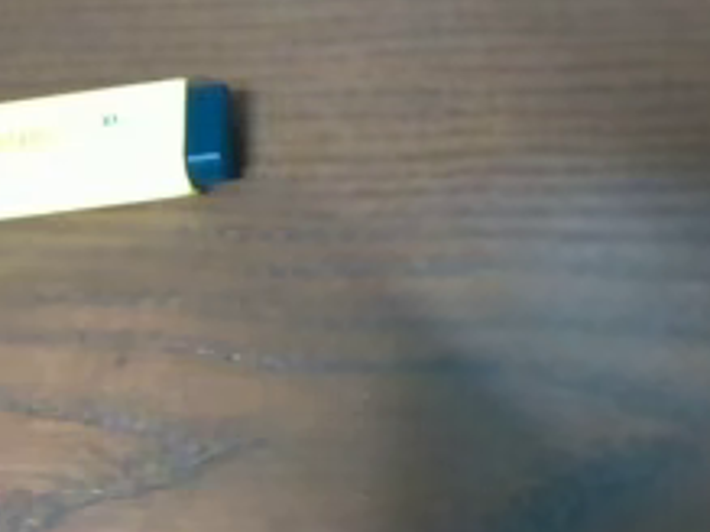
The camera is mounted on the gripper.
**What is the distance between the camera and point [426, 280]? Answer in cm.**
It's about 21.2 cm away.

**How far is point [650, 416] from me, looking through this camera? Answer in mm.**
Roughly 193 mm.

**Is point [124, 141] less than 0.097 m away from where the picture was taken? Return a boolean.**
False

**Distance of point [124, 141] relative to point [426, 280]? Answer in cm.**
About 6.8 cm apart.

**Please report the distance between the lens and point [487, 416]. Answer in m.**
That's 0.198 m.

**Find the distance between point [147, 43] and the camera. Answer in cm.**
It's roughly 24.9 cm from the lens.

